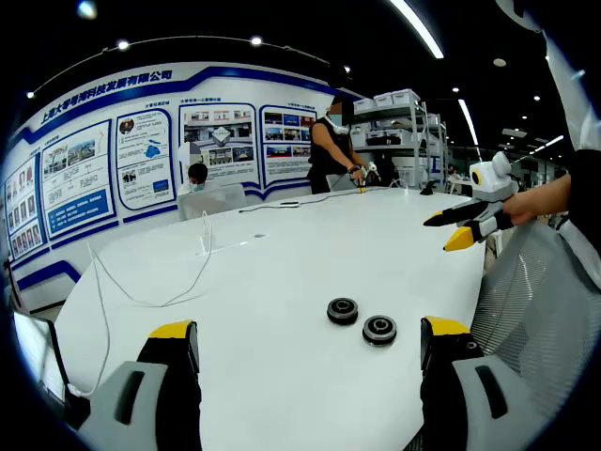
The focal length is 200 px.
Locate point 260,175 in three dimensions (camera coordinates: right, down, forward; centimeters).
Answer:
(-58.6, -70.2, 241.1)

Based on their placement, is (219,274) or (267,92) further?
(267,92)

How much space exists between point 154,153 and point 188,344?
228.0 cm

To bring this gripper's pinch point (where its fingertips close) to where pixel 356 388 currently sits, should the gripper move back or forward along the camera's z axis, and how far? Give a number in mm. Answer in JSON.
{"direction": "forward", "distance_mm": 35}

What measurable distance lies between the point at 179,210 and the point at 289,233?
29.04 inches

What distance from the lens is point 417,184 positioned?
2.218 metres

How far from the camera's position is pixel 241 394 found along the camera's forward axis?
0.482 feet

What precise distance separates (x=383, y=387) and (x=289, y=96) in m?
3.017

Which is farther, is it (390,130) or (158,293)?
(390,130)

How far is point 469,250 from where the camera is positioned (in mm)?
399

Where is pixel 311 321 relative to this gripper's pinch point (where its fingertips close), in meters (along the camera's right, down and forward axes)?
(0.003, 0.070, 0.144)

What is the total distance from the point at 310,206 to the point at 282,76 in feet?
7.724

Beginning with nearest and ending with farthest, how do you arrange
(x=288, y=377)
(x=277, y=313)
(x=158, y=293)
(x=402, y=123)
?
(x=288, y=377)
(x=277, y=313)
(x=158, y=293)
(x=402, y=123)

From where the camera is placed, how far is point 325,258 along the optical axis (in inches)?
17.74

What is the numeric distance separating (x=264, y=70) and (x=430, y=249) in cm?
282.1

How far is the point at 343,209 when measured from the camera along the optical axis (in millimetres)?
933

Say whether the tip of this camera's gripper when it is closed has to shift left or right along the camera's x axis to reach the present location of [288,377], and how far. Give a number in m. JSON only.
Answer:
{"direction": "left", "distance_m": 0.023}

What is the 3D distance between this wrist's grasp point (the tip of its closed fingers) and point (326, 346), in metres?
0.131

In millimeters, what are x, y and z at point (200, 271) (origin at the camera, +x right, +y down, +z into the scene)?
(-248, 95, 411)

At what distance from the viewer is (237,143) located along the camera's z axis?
6.899ft

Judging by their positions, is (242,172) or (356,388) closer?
(356,388)

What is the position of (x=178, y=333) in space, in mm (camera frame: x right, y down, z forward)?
(-63, 51, 74)

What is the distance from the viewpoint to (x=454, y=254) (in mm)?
394

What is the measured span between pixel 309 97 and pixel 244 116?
1.122m

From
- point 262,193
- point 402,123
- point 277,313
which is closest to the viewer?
point 277,313

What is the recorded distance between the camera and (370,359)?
0.185m

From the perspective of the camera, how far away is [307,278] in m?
0.375
